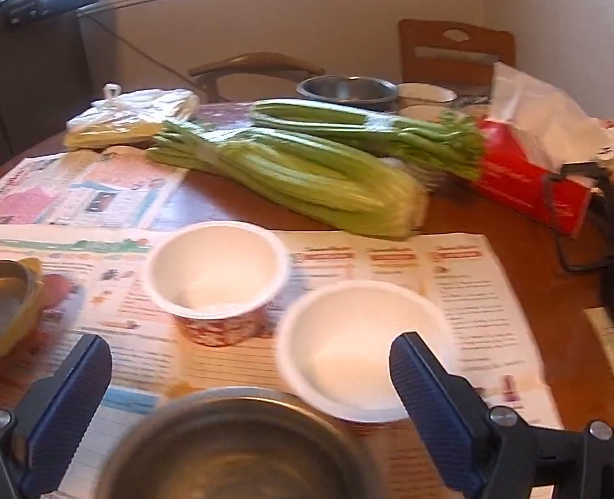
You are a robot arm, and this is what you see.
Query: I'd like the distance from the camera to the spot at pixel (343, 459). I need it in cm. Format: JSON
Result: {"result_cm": 18.3}
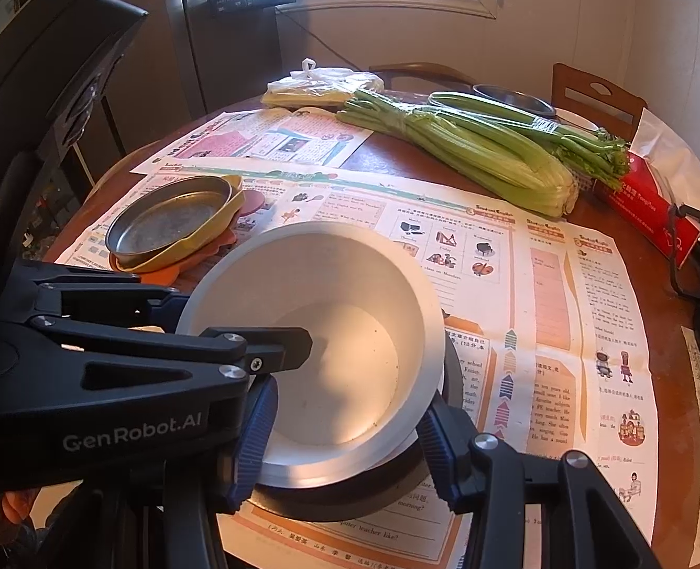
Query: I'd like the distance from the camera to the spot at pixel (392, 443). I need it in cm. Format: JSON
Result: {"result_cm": 8.8}
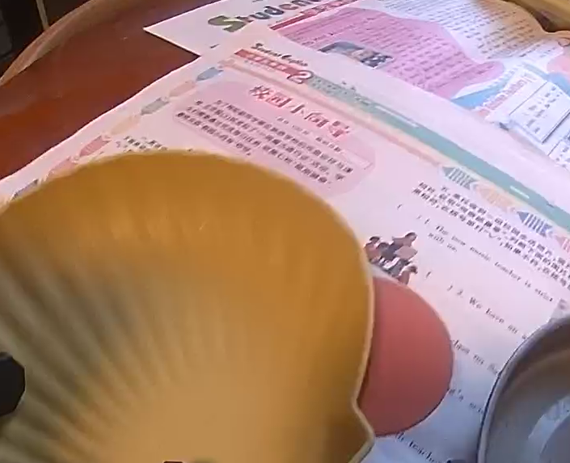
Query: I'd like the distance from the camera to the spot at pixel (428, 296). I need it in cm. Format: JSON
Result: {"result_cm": 17.7}
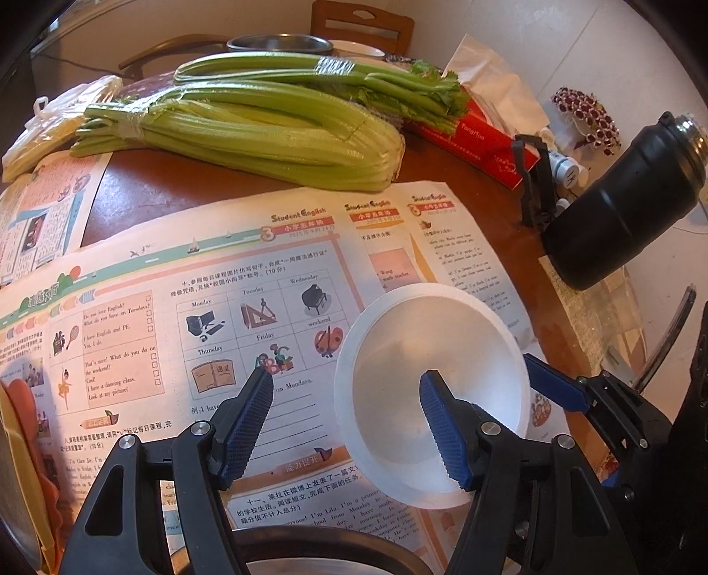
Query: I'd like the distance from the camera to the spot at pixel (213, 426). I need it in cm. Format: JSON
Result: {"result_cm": 7.5}
